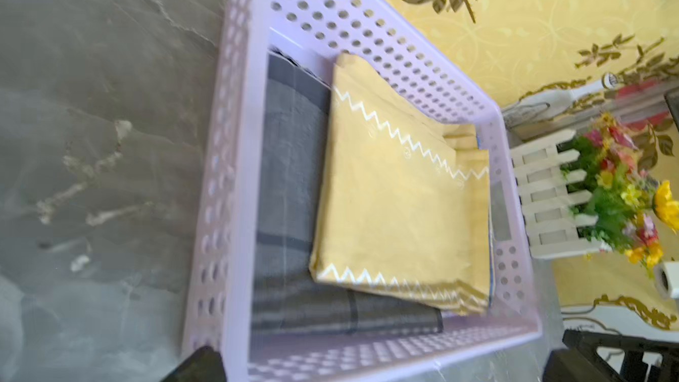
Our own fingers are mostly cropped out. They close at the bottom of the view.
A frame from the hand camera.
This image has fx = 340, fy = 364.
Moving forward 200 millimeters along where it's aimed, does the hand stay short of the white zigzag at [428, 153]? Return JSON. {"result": true}
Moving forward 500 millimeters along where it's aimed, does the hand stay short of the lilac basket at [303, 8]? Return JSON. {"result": false}
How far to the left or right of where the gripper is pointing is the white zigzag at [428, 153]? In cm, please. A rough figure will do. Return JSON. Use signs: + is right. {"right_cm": 6}
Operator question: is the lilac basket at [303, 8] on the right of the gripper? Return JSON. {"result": false}
